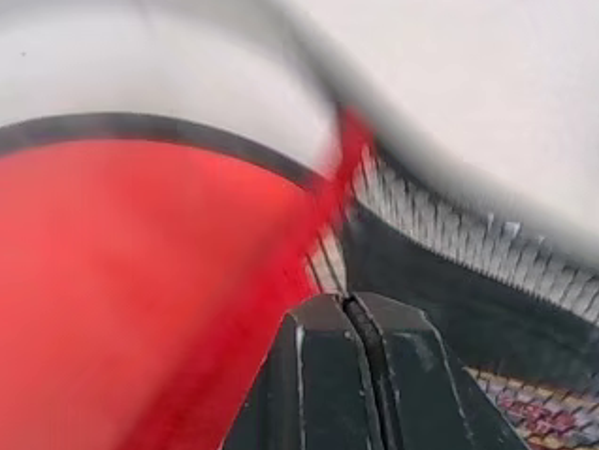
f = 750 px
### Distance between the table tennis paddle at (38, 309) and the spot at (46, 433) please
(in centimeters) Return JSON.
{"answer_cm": 4.6}

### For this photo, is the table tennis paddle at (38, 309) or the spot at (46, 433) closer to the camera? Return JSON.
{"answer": "spot at (46, 433)"}

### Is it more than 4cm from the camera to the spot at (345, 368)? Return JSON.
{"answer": true}

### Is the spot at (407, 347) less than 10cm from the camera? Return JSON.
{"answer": true}

